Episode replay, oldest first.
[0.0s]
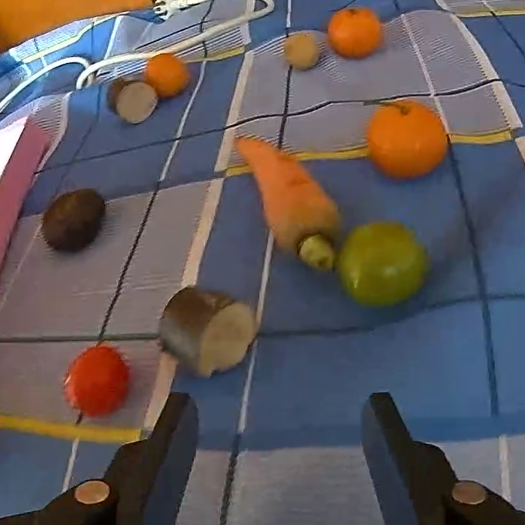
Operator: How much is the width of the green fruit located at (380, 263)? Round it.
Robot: 3 cm.
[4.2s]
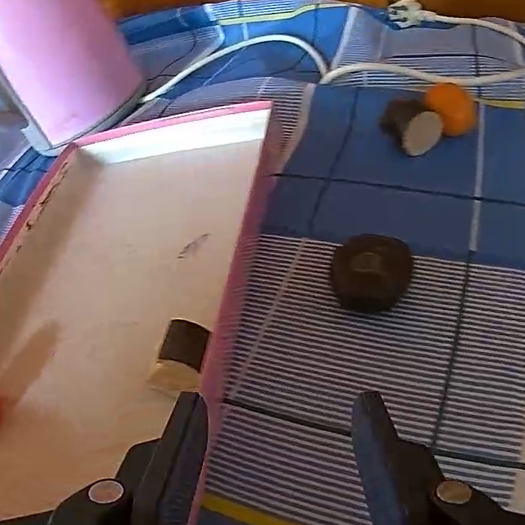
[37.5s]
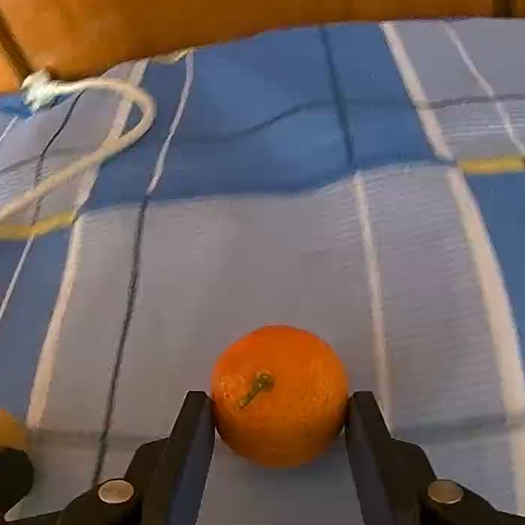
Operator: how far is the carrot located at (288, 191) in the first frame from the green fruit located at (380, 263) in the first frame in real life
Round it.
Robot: 6 cm.
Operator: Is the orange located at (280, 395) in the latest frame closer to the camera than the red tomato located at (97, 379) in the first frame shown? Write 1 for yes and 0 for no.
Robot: 1
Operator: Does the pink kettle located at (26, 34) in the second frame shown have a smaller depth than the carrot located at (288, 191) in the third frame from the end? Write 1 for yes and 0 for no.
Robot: 0
